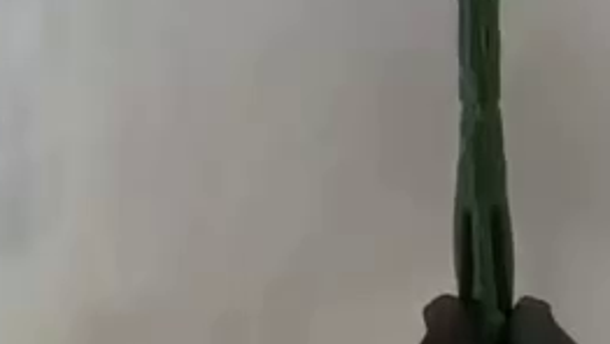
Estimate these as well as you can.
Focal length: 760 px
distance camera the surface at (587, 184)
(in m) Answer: It's 0.132 m away.
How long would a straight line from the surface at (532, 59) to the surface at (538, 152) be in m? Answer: Around 0.017 m.
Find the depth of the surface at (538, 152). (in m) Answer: It's about 0.134 m away.
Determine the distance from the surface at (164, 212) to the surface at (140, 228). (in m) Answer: About 0.007 m, straight-line.
